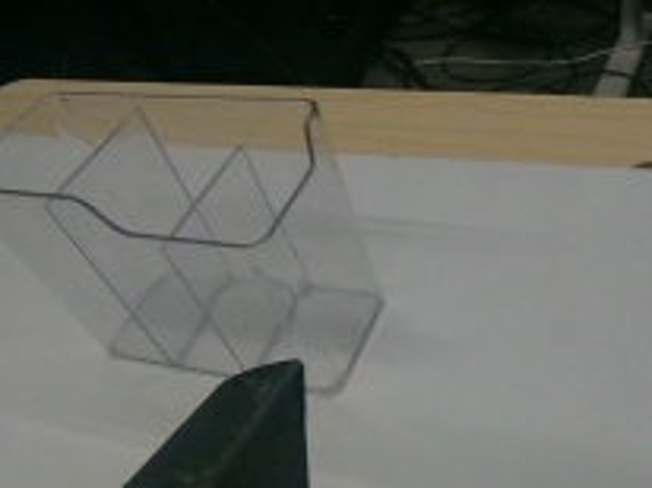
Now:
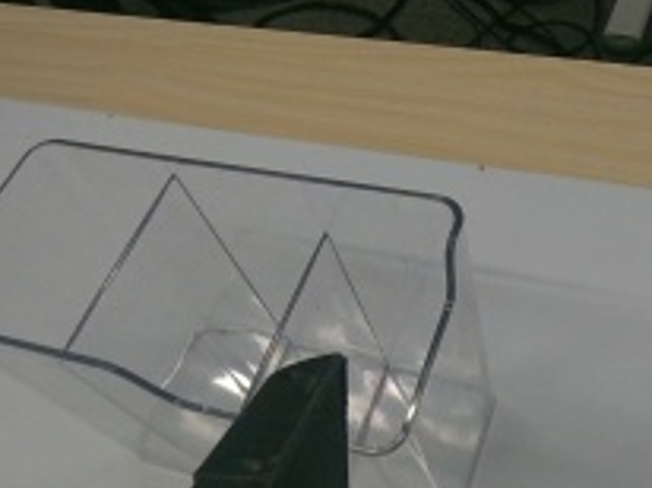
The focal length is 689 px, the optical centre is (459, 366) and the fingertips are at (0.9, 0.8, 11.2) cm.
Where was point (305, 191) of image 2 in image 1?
[222, 107]
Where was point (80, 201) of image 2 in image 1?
[73, 130]
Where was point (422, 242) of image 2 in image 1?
[293, 130]
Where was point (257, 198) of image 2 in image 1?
[192, 115]
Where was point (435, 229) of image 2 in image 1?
[298, 118]
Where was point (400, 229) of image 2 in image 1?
[281, 125]
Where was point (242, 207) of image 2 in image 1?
[180, 123]
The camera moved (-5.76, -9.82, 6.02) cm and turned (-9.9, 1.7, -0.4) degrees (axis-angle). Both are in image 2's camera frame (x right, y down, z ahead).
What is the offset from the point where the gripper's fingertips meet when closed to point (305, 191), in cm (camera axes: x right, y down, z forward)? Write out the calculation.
In image 1: (222, 107)
Lens distortion: small
Corrected for the turn = (222, 107) rotated by (9.9, -1.7, 0.4) degrees = (179, -46)
Disparity in y = -46 - 191 = -237 px
Pixels from centre = -46 - 366 = -412 px
Depth = (focal length * move down - pixels from centre * move ahead) / disparity = (689 * (-9.82) - (-412) * 6.02) / (-237) = (-6765.98 - (-2480.24)) / (-237) = -4285.74 / (-237) = 18.1 cm
Right of the camera = (x - centre x) * depth / focal length = (305 - 459) * 18.1 / 689 = -4.0 cm
Down from the camera = (y - centre y) * depth / focal length = (191 - 366) * 18.1 / 689 = -4.6 cm
From the fingertips = (right, down, depth) - fingertips = (-4.0, -4.6, 18.1) - (0.9, 0.8, 11.2) = (-4.9, -5.4, 6.9) cm
If I closed now, would that point be between the fingertips? no
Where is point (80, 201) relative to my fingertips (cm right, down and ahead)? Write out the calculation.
In image 1: (73, 130)
Lens distortion: small
Corrected for the turn = (73, 130) rotated by (9.9, -1.7, 0.4) degrees = (15, -22)
Disparity in y = -22 - 201 = -223 px
Pixels from centre = -22 - 366 = -388 px
Depth = (focal length * move down - pixels from centre * move ahead) / disparity = (689 * (-9.82) - (-388) * 6.02) / (-223) = (-6765.98 - (-2335.76)) / (-223) = -4430.22 / (-223) = 19.9 cm
Right of the camera = (x - centre x) * depth / focal length = (80 - 459) * 19.9 / 689 = -10.9 cm
Down from the camera = (y - centre y) * depth / focal length = (201 - 366) * 19.9 / 689 = -4.8 cm
From the fingertips = (right, down, depth) - fingertips = (-10.9, -4.8, 19.9) - (0.9, 0.8, 11.2) = (-11.8, -5.6, 8.7) cm
If I closed now, would that point be between the fingertips? no
